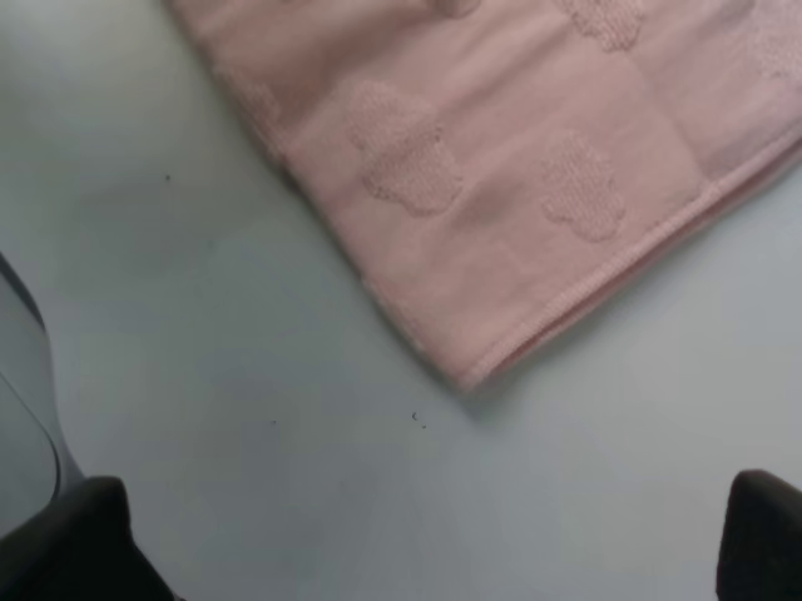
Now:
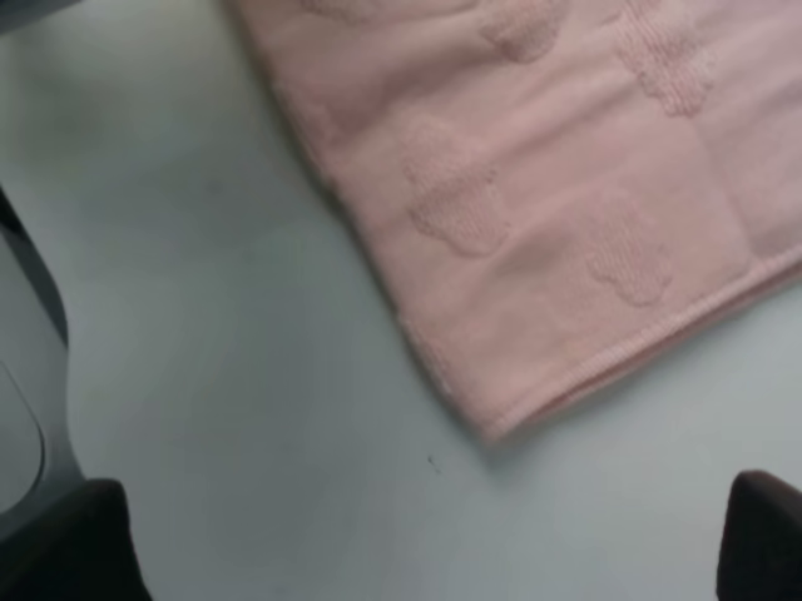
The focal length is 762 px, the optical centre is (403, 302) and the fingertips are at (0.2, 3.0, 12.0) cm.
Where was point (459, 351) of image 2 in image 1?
[426, 308]
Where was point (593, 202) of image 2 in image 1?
[540, 146]
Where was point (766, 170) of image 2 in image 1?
[708, 93]
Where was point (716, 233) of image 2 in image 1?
[664, 161]
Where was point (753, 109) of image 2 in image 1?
[689, 35]
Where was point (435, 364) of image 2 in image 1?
[404, 324]
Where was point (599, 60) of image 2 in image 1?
[532, 6]
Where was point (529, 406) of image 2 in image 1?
[501, 352]
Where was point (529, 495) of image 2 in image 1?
[514, 437]
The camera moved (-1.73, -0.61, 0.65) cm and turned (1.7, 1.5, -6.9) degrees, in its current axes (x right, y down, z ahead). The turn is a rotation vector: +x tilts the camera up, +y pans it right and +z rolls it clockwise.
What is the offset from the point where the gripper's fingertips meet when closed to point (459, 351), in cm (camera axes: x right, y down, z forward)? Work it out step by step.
Match in image 1: (426, 308)
Lens distortion: small
With the camera's turn undone = (426, 308) rotated by (-1.7, -1.5, 6.9) degrees = (404, 332)
Parallax in x = 404 − 459 = -55 px
Pixels from centre = 404 − 403 = 1 px
Depth = (focal length × move right − pixels from centre × move ahead) ÷ parallax = (762 × (-1.73) − 1 × 0.65) ÷ (-55) = (-1318.26 − 0.65) ÷ (-55) = -1318.91 ÷ (-55) = 24.0 cm
Right of the camera = (x − centre x) × depth ÷ focal length = (459 − 403) × 24.0 ÷ 762 = 1.8 cm
Down from the camera = (y − centre y) × depth ÷ focal length = (351 − 302) × 24.0 ÷ 762 = 1.5 cm
Offset = (right, down, depth) − fingertips = (1.8, 1.5, 24.0) − (0.2, 3.0, 12.0) = (1.6, -1.5, 12.0) cm
Between the fingers? no
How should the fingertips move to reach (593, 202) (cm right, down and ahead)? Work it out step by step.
Match in image 1: (540, 146)
Lens distortion: small
With the camera's turn undone = (540, 146) rotated by (-1.7, -1.5, 6.9) degrees = (535, 186)
Parallax in x = 535 − 593 = -58 px
Pixels from centre = 535 − 403 = 132 px
Depth = (focal length × move right − pixels from centre × move ahead) ÷ parallax = (762 × (-1.73) − 132 × 0.65) ÷ (-58) = (-1318.26 − 85.8) ÷ (-58) = -1404.06 ÷ (-58) = 24.2 cm
Right of the camera = (x − centre x) × depth ÷ focal length = (593 − 403) × 24.2 ÷ 762 = 6.0 cm
Down from the camera = (y − centre y) × depth ÷ focal length = (202 − 302) × 24.2 ÷ 762 = -3.2 cm
Offset = (right, down, depth) − fingertips = (6.0, -3.2, 24.2) − (0.2, 3.0, 12.0) = (5.8, -6.2, 12.2) cm
Between the fingers? no
